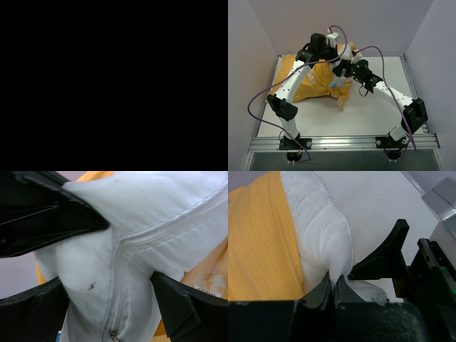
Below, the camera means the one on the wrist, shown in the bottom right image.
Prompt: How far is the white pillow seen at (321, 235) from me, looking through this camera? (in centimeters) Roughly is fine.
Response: That's 15 cm.

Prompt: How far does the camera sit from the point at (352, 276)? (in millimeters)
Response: Somewhere near 233 mm.

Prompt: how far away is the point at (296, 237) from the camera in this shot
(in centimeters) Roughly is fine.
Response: Roughly 17 cm.

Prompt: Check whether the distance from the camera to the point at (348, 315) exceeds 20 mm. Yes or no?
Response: yes

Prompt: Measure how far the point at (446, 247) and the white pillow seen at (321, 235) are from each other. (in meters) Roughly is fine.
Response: approx 0.12 m

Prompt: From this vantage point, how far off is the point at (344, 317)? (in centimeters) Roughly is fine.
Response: That's 3 cm.

